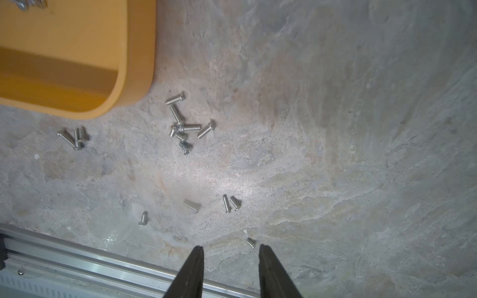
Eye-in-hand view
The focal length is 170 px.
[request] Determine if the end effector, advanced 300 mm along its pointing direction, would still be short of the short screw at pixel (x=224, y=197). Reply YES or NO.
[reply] NO
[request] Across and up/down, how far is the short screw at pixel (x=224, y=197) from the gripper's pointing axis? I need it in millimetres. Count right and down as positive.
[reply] (-11, 55)
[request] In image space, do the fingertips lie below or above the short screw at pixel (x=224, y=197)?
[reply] below
